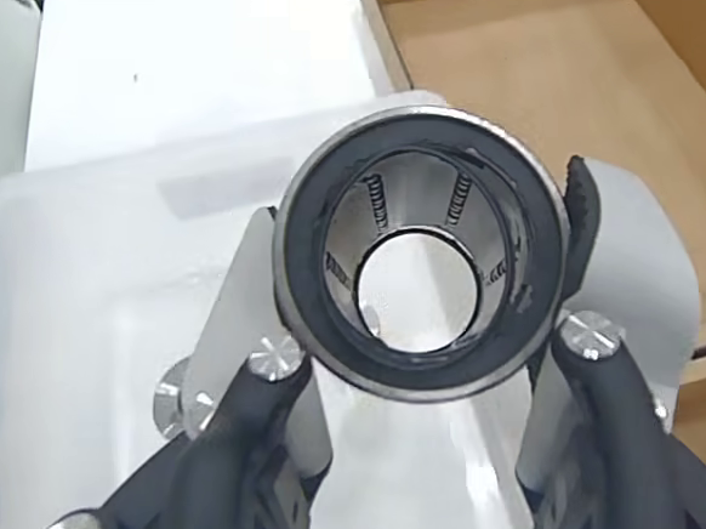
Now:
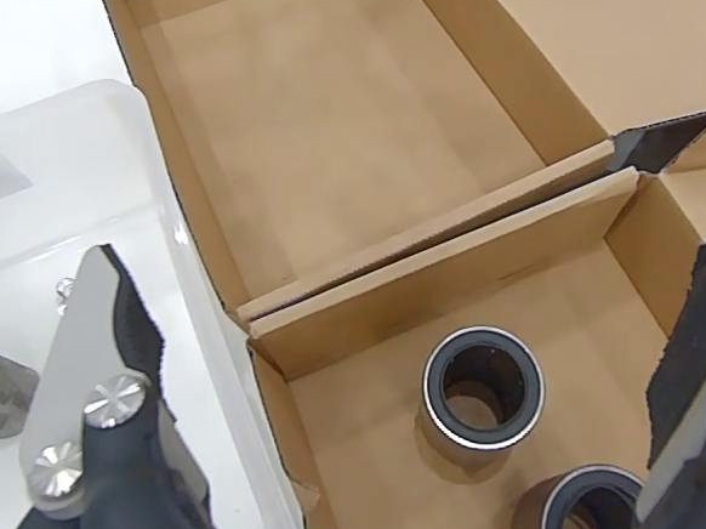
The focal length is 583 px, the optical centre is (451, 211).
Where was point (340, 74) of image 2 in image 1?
[593, 120]
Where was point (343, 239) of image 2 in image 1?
hidden
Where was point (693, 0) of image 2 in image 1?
out of view
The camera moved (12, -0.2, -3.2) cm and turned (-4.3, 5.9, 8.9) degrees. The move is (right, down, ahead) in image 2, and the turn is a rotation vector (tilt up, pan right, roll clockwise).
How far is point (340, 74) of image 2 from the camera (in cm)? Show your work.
In image 1: (593, 120)
Lens distortion: small
With the camera's turn undone = (593, 120) rotated by (4.3, -5.9, -8.9) degrees = (514, 60)
Parallax in x = 514 - 340 = 174 px
Pixels from centre = 514 - 451 = 63 px
Depth = (focal length × move right - pixels from centre × move ahead) / parallax = (583 × 12 - 63 × (-3.2)) / 174 = (6996 - (-201.6)) / 174 = 7197.6 / 174 = 41.4 cm
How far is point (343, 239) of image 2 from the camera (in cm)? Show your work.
In image 1: hidden, so can't triangulate
Estimated depth ≈ 35.0 cm
